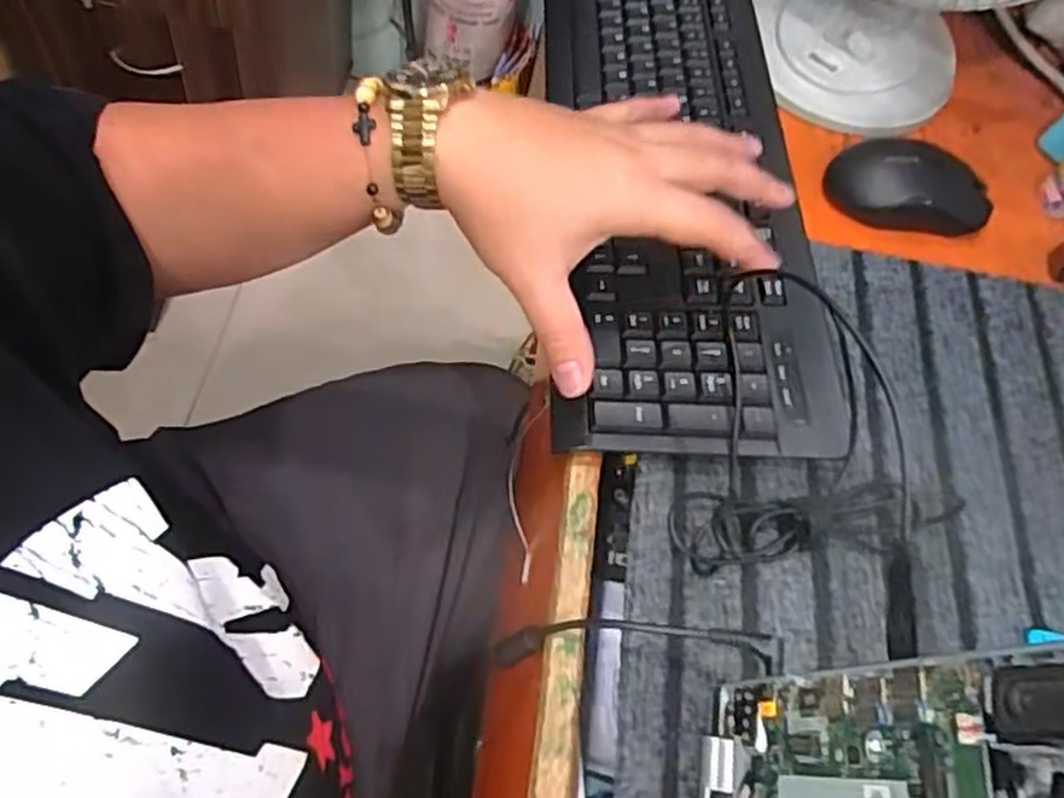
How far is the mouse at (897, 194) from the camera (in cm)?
49.8
